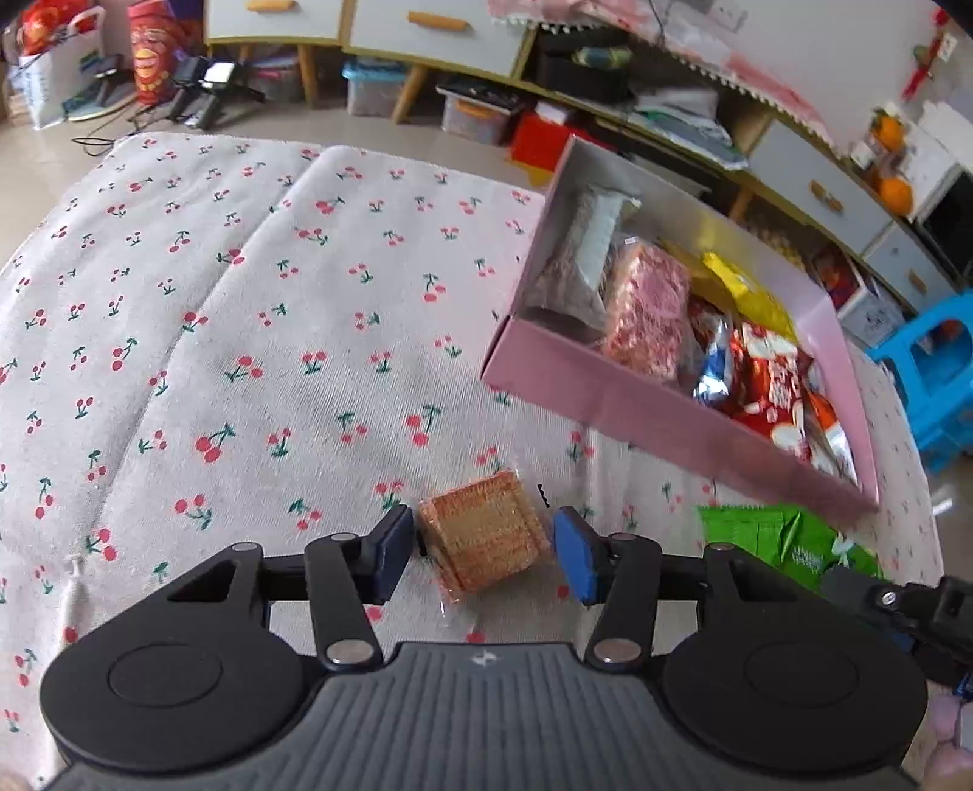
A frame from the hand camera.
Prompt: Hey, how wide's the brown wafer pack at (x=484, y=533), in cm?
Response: 3.7cm

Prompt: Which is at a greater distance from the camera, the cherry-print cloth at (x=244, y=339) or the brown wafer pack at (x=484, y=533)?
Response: the cherry-print cloth

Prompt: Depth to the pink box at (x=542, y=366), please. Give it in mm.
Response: 177mm

